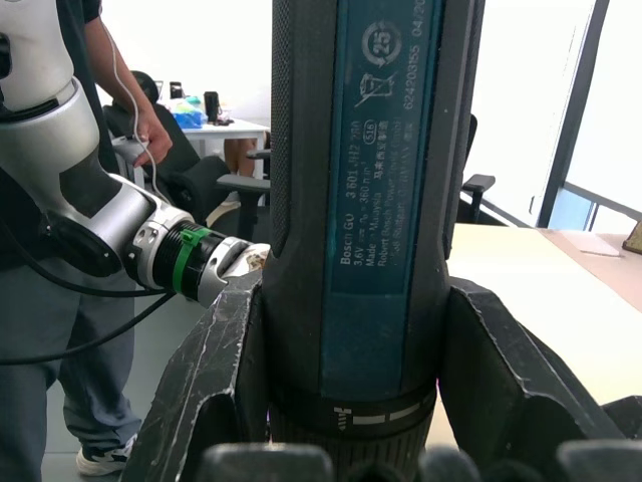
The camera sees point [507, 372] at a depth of 2 inches.
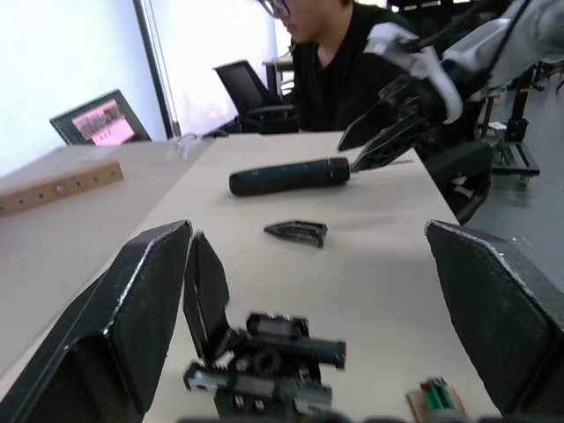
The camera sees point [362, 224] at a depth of 16 inches.
